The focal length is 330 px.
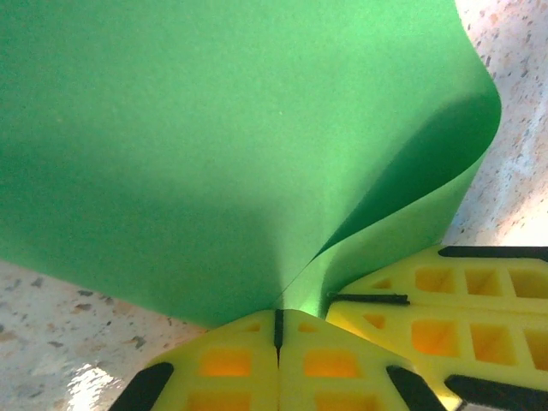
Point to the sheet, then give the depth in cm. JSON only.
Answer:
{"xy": [214, 145], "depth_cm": 6.3}

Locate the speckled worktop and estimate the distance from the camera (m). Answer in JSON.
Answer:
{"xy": [51, 343], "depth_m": 0.062}

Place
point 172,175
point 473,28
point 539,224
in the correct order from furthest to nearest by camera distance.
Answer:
point 539,224 > point 473,28 > point 172,175

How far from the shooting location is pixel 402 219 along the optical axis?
0.334 ft

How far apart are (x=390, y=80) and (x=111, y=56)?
60 mm

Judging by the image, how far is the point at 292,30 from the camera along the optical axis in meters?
0.062

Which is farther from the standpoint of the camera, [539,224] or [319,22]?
[539,224]

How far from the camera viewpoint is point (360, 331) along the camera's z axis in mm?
87

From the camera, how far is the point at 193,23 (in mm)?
53

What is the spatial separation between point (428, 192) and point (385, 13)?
5.7 centimetres

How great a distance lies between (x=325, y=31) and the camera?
65 mm

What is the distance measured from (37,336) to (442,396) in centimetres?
8.0

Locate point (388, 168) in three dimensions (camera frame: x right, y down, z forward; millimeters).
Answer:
(31, -10, 91)

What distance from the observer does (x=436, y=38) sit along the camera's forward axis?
80 millimetres

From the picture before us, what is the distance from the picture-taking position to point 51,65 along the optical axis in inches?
1.80

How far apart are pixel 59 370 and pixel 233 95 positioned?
6.4 centimetres

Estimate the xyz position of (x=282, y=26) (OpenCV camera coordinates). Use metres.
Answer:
(0.001, -0.033, 0.061)

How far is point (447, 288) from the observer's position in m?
0.095

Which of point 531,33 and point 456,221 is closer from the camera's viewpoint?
point 531,33
